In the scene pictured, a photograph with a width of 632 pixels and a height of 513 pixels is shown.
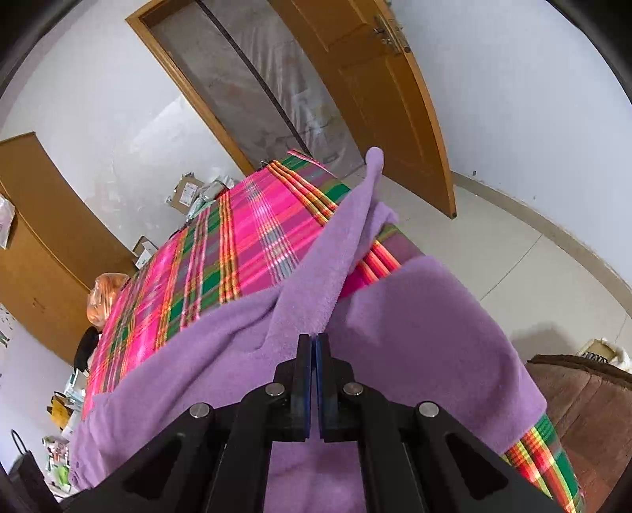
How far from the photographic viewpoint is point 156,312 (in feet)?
1.126

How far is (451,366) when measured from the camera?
11.1 cm

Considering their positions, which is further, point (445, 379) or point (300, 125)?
point (300, 125)

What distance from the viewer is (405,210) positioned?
1247mm

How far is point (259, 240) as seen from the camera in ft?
1.007

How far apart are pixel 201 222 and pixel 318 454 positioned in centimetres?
52.4

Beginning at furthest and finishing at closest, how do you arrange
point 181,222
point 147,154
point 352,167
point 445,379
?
point 352,167
point 181,222
point 147,154
point 445,379

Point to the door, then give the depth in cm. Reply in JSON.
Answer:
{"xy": [379, 99], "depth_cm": 93.2}

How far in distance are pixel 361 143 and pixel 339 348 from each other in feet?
5.821

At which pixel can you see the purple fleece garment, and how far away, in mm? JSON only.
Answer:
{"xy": [415, 316], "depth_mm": 141}

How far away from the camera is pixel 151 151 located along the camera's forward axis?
104.9 cm

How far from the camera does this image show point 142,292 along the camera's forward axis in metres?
0.451

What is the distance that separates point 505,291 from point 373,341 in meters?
0.890

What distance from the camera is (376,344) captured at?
142mm

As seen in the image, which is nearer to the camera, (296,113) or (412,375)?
(412,375)

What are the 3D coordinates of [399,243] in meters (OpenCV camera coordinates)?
(0.073, -0.026, 0.194)

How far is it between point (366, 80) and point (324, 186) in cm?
105.4

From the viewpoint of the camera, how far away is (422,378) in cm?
11.5

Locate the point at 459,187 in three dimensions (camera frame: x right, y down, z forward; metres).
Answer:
(0.843, -0.499, 1.145)
